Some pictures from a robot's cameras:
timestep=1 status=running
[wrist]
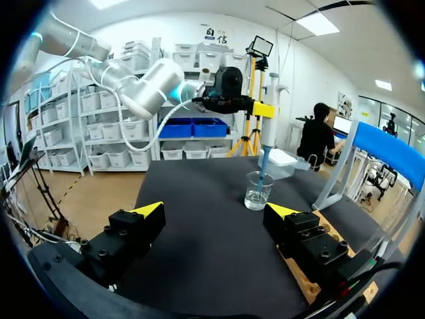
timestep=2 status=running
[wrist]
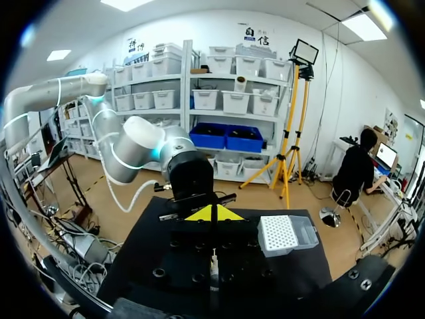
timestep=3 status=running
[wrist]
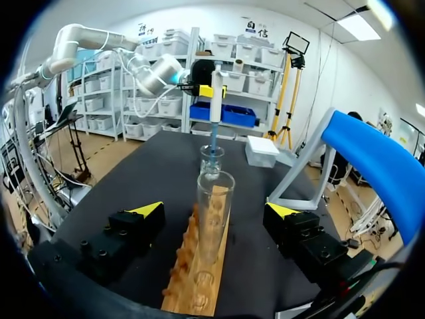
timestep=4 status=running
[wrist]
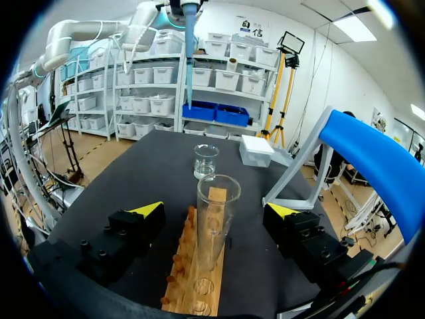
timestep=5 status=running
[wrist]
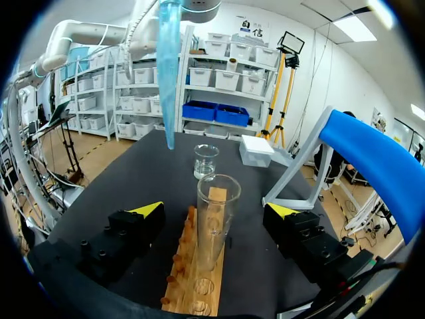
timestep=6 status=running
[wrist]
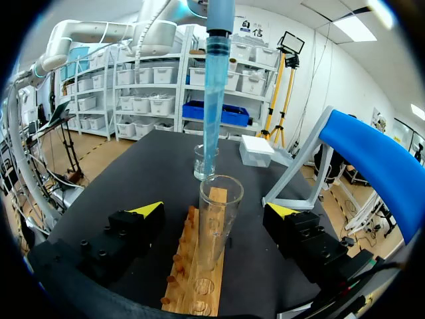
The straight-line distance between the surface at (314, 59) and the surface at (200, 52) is 199.7 centimeters.
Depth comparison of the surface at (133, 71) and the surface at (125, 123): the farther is the surface at (125, 123).
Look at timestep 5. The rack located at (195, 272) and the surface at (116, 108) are 269.2 centimeters apart.
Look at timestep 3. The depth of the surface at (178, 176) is 39.0 centimeters.
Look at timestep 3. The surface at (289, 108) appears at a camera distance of 200.4 centimeters.
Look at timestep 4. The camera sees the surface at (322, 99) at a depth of 188.6 centimeters.
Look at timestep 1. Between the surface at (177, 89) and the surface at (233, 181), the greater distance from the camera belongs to the surface at (233, 181).
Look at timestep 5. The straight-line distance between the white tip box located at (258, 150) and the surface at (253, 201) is 18.9 centimeters.
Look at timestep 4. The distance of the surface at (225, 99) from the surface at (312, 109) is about 161.0 centimeters.
